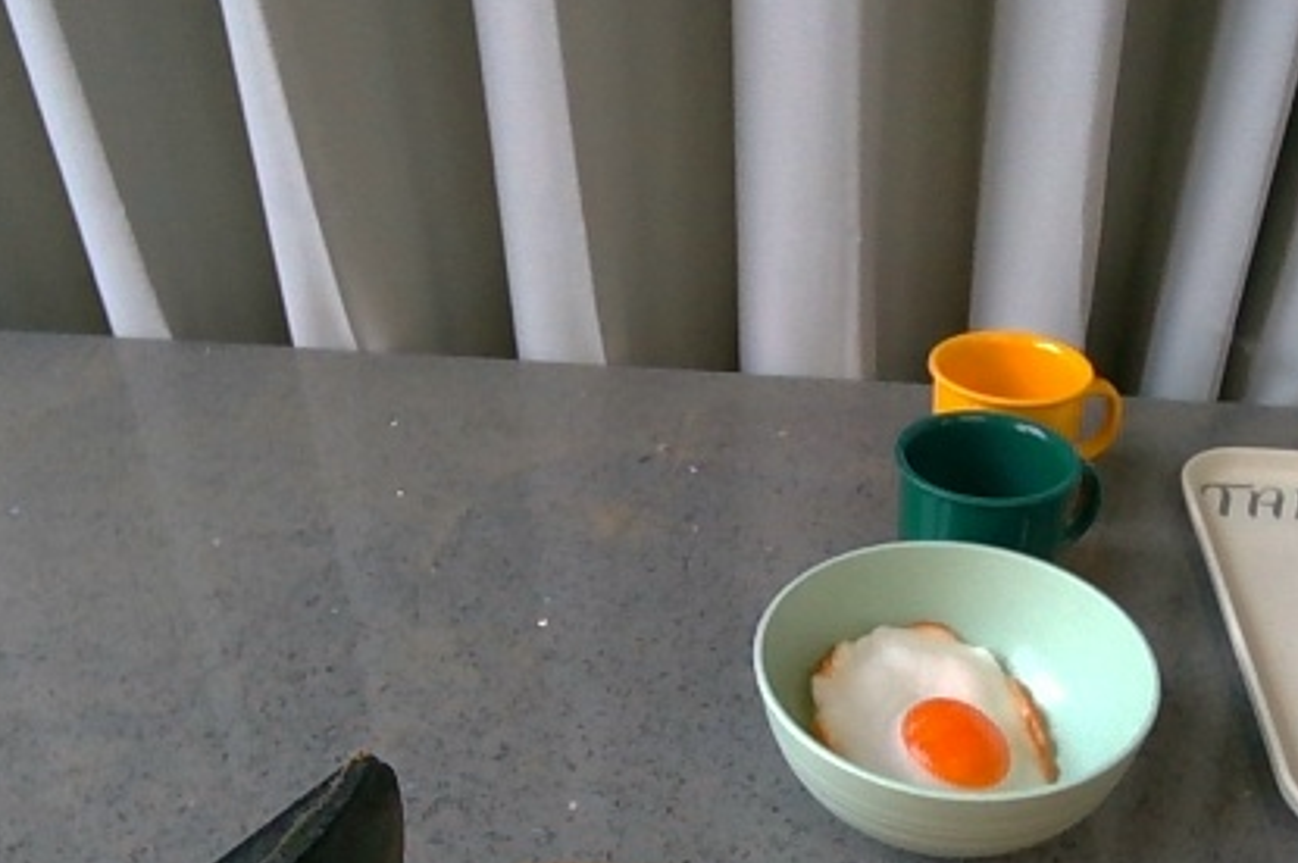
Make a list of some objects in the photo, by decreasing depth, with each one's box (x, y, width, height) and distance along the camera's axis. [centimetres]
yellow mug: [929, 331, 194, 129]; 60.9 cm
green mug: [895, 410, 206, 150]; 53.3 cm
light green bowl: [754, 541, 406, 316]; 43.7 cm
fried egg: [810, 622, 247, 169]; 42.9 cm

